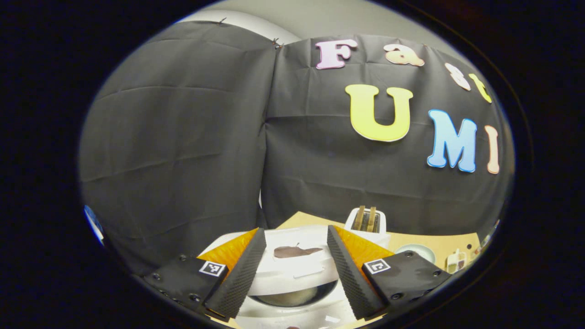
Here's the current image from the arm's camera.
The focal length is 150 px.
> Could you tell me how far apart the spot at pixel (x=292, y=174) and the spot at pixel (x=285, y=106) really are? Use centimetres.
About 48.6 cm, straight-line.
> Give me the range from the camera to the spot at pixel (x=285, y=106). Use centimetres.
That's 85.5 cm.
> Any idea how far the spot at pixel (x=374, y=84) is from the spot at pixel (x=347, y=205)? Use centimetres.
Somewhere around 78.2 cm.
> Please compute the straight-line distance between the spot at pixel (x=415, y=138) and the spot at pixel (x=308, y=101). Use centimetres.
~63.8 cm
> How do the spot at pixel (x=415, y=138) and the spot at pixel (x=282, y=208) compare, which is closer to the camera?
Should be the spot at pixel (x=415, y=138).
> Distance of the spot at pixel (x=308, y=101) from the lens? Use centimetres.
Looks like 78.7 cm.
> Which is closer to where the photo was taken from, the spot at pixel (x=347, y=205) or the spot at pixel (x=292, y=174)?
The spot at pixel (x=347, y=205) sits closer.
